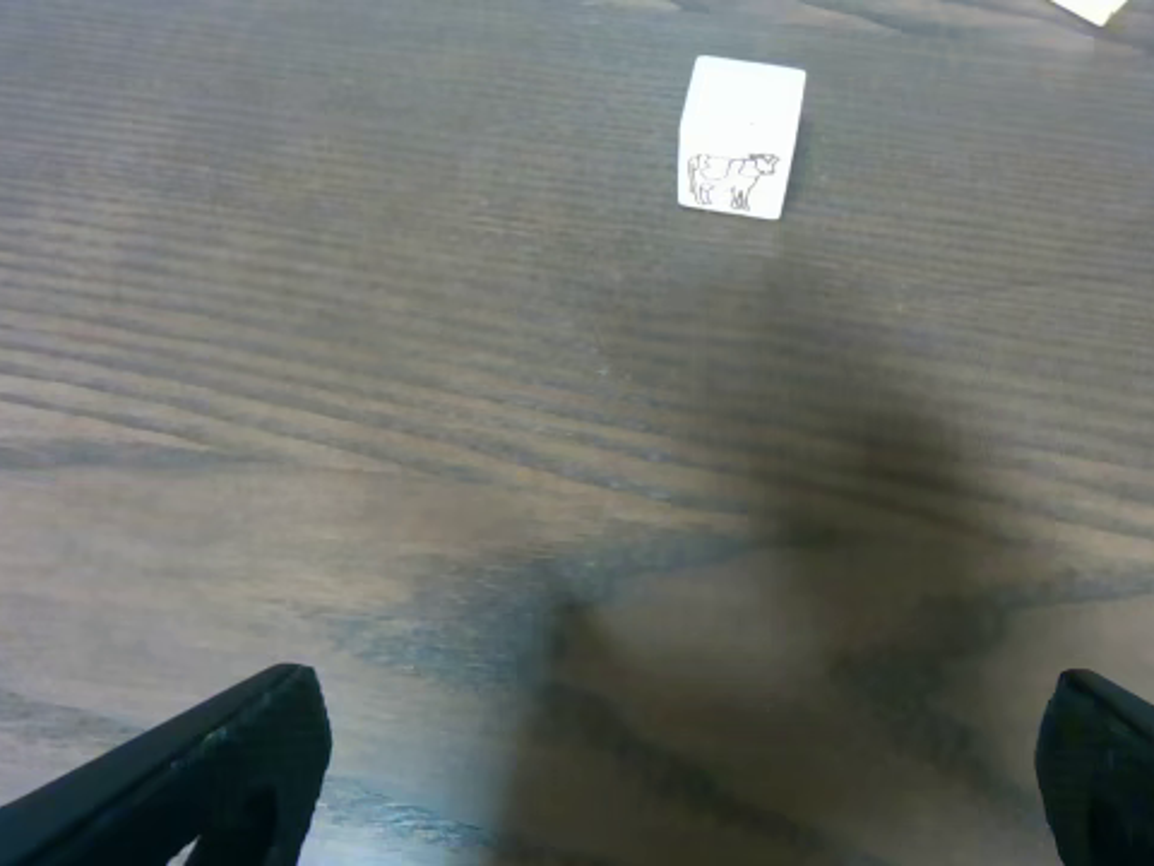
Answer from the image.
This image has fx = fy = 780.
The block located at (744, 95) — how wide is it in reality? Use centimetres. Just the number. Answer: 3.0
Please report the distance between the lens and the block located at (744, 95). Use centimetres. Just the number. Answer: 21.0
